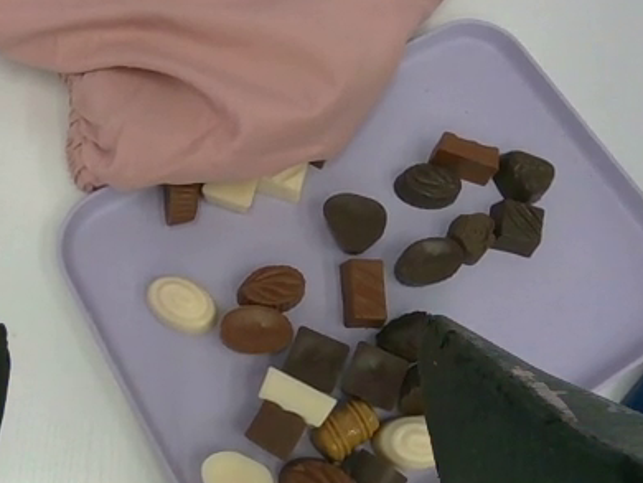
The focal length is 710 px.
gripper aperture needed for the chocolate near <356, 216>? Answer: 3.0 cm.
Report the depth value at the chocolate near <356, 216>. Answer: 37.5 cm.
